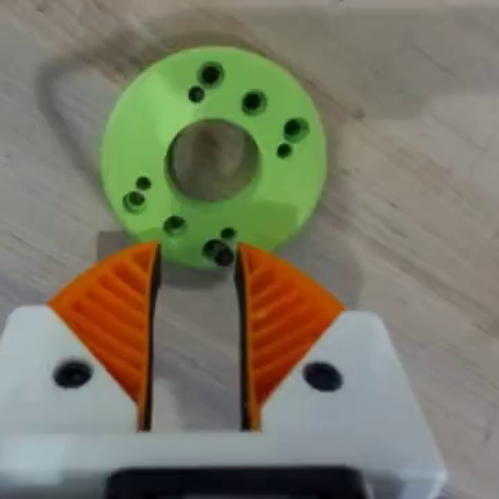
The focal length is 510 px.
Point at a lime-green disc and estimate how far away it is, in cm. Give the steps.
Location: (225, 83)
Opposite edges: (104, 185), (320, 123)
Size in the image = √((320 - 104)² + (185 - 123)²) = 225 px
Physical size ≈ 8.8 cm
Distance from the camera = focal length · physical size / size in the image = 510 · 8.8 / 225 = 19.9 cm
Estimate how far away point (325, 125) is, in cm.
21.4
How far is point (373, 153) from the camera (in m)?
0.22
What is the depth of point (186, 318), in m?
0.24
